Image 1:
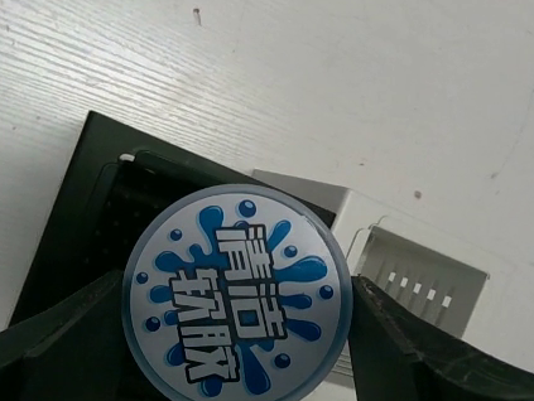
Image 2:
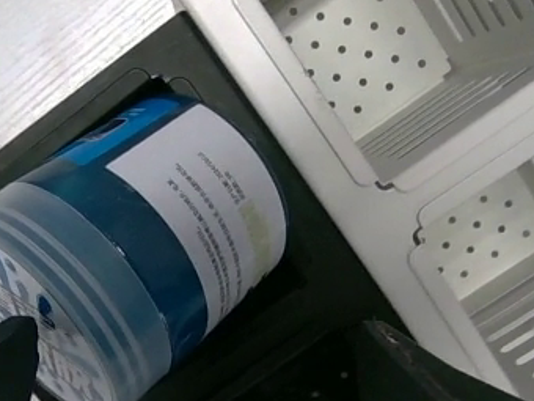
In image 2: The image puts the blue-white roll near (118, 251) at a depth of 13 cm.
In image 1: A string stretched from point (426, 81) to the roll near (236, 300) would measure 30 cm.
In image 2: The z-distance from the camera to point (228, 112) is 18 cm.
